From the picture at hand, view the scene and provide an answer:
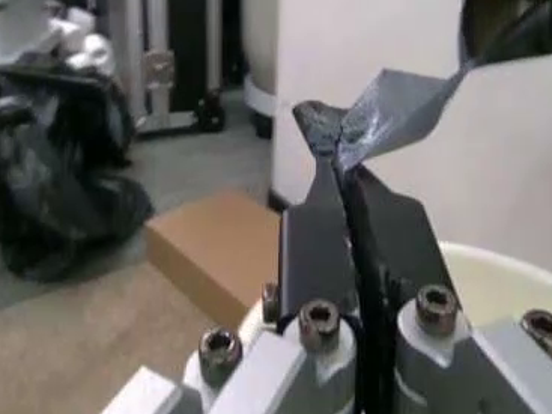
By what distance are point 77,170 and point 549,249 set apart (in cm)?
81.7

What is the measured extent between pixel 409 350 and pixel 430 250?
0.025m

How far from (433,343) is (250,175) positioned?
1117mm

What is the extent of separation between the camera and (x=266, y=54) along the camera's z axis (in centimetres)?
128.3

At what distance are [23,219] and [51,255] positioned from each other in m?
0.065

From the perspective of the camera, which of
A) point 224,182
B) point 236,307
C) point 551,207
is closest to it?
point 551,207

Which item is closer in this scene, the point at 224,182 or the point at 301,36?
the point at 301,36

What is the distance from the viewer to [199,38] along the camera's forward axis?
4.278ft

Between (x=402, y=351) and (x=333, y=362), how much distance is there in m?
0.013

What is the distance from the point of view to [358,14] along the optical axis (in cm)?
71.9

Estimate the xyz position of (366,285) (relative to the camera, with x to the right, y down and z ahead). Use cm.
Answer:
(1.9, 1.2, 10.3)

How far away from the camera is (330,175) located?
0.435 ft

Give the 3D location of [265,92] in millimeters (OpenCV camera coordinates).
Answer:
(-30, -234, 1323)

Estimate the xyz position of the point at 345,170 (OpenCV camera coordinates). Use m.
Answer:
(0.019, -0.008, 0.134)

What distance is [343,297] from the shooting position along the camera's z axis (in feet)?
0.306

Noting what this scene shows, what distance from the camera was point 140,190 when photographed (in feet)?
3.343

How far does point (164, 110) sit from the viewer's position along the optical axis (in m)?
1.317

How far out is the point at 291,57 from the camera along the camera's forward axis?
88.3cm

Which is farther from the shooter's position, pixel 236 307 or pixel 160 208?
pixel 160 208

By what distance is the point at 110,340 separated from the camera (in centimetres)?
70.4

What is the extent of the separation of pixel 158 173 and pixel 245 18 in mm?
411

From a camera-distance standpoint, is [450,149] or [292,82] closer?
[450,149]

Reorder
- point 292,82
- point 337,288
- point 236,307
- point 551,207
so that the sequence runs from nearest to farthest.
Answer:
point 337,288 → point 551,207 → point 236,307 → point 292,82
